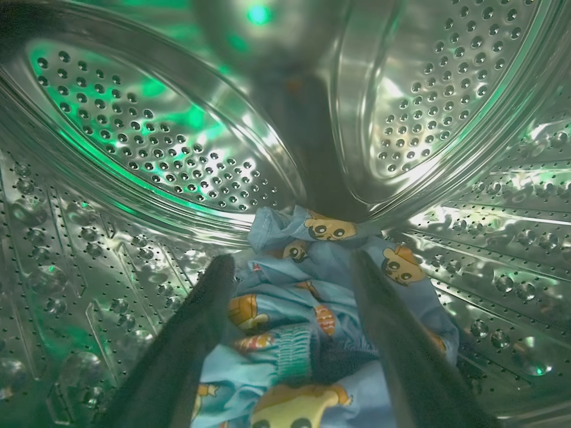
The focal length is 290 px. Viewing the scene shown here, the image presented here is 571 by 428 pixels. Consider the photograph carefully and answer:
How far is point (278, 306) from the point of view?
186 mm

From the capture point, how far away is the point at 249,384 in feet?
0.481

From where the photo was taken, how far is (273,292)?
0.637 ft

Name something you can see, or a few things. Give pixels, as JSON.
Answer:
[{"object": "perforated steel drum", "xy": [157, 149]}]

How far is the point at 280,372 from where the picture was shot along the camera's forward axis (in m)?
0.149

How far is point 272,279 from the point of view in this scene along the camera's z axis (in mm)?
205

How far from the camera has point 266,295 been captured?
0.192 metres
